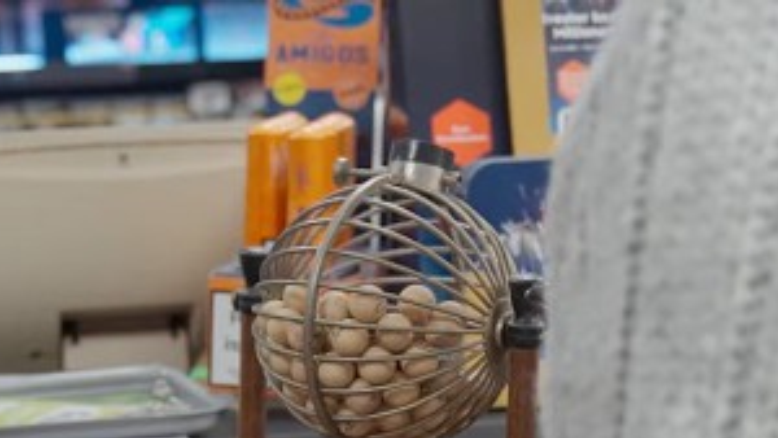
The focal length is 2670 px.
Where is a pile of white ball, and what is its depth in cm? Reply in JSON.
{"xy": [369, 356], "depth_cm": 167.1}
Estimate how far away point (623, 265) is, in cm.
111.0
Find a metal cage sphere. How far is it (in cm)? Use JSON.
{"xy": [385, 317], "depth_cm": 169.2}
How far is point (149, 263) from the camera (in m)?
2.487
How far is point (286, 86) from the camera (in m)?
2.485
